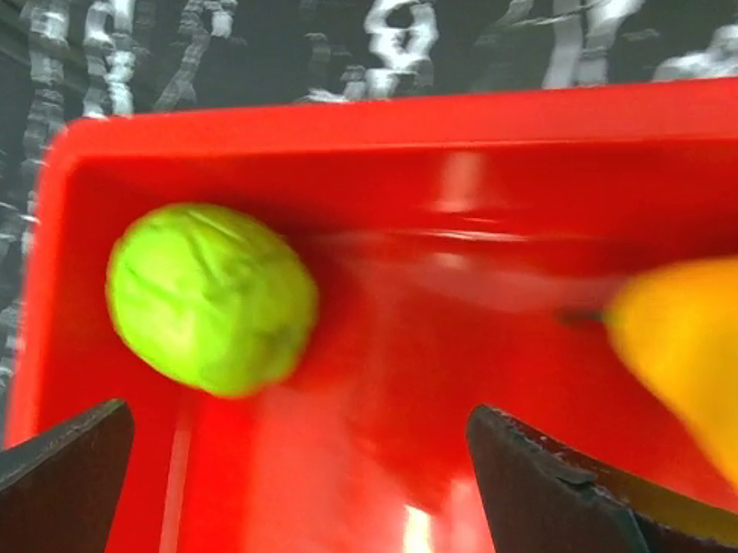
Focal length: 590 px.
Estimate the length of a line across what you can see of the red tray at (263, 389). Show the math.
True size ≈ 20.8 cm
Opposite edges: (14, 389), (643, 389)
Size in pixels = 643 − 14 = 629 px
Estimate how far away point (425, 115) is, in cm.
14.4
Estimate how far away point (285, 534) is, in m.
0.239
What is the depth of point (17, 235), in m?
0.330
